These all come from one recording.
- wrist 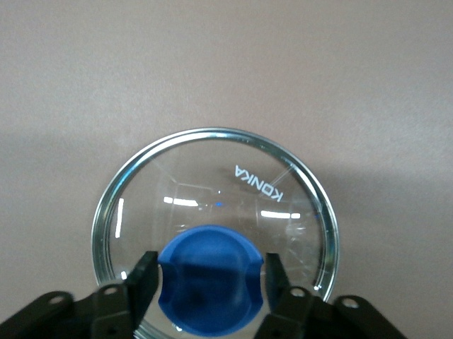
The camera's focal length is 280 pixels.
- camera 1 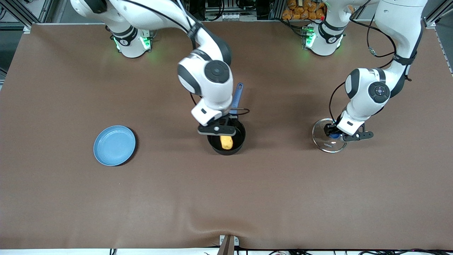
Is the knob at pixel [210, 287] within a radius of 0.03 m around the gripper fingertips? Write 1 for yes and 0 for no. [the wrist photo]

1

